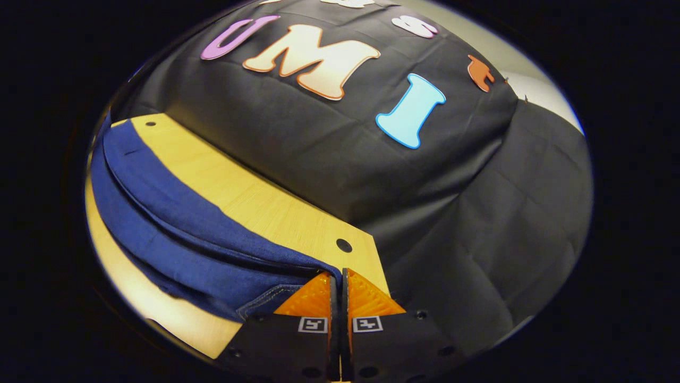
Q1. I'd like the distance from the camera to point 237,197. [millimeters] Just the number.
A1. 345

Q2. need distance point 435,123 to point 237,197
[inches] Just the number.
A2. 23.2

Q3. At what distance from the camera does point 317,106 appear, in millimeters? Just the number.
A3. 369

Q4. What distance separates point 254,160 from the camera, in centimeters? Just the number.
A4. 44.1

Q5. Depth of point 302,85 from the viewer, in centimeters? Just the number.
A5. 33.4

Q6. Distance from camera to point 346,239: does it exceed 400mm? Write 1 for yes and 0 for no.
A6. 1

